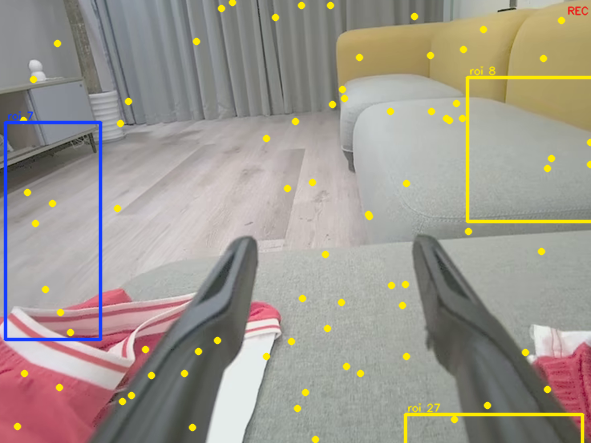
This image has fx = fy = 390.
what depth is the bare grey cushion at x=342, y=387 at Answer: 0.26 m
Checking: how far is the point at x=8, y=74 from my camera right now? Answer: 2.53 m
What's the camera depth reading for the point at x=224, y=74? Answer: 3.60 m
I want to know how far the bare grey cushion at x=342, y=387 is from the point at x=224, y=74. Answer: 3.70 m
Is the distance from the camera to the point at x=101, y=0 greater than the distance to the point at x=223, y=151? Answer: Yes
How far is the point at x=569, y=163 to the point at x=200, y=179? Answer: 1.69 m
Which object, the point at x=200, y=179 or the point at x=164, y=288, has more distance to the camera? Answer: The point at x=200, y=179
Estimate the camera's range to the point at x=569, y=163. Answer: 0.65 m
